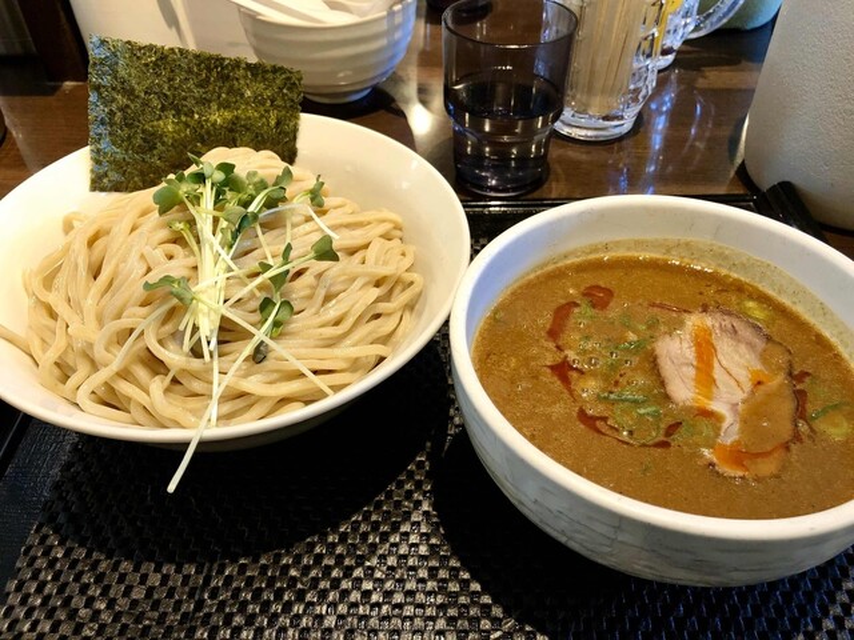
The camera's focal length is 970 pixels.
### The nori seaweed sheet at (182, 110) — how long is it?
It measures roughly 111 millimeters.

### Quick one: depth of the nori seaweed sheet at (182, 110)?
It's 509 millimeters away.

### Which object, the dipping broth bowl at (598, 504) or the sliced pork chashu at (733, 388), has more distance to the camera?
The sliced pork chashu.

